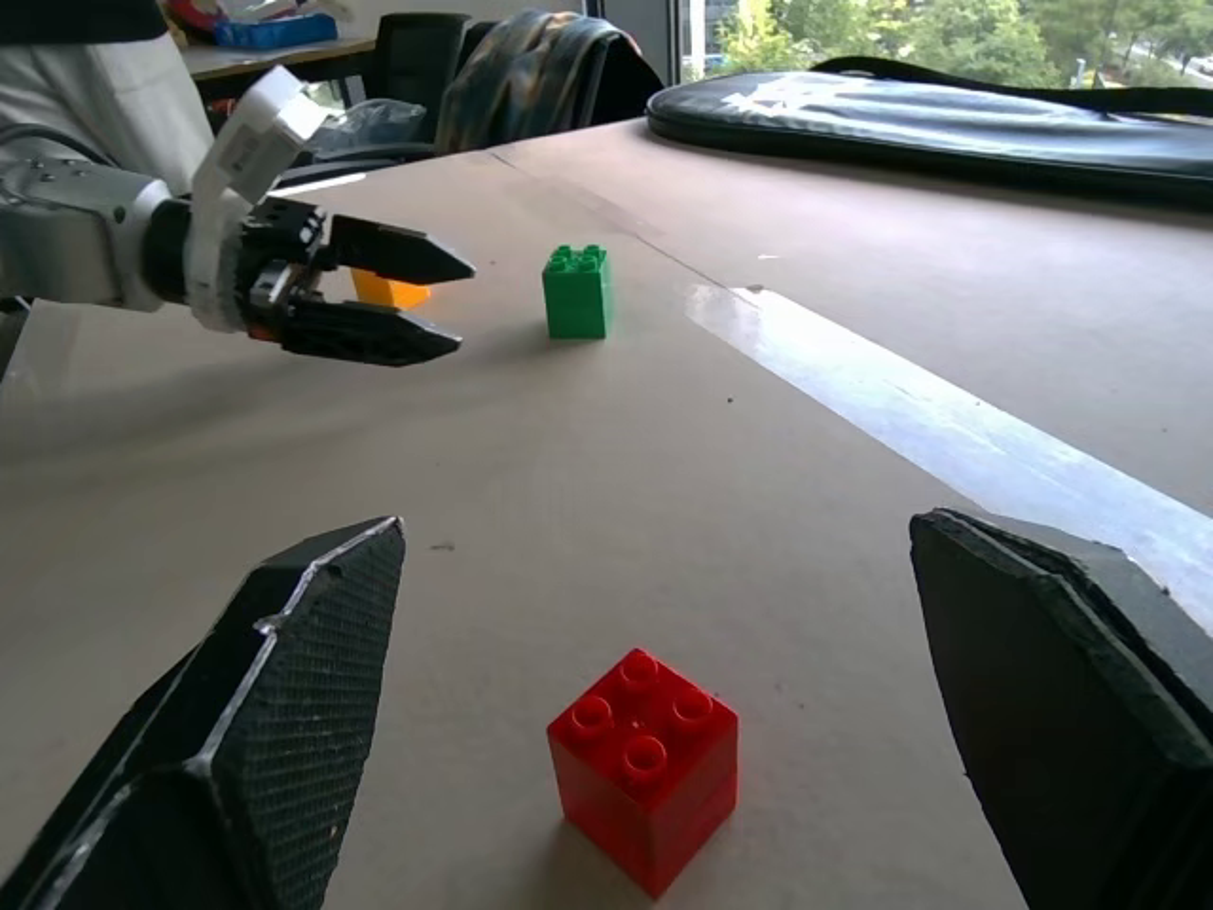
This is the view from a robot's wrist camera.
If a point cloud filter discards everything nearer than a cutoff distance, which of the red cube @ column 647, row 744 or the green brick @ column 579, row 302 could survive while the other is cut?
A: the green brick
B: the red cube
A: the green brick
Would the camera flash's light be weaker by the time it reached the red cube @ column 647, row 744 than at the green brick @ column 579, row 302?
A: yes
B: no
B: no
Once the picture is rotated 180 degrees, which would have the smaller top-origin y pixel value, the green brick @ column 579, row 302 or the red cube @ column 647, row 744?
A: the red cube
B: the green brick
A: the red cube
